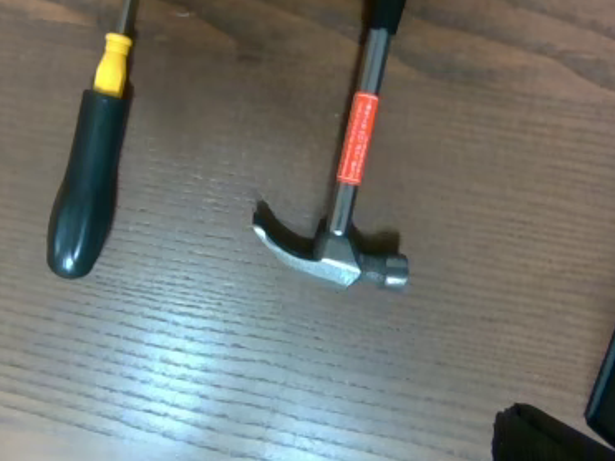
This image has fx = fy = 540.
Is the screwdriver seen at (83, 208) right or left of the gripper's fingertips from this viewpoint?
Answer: left
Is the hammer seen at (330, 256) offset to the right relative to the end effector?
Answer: yep
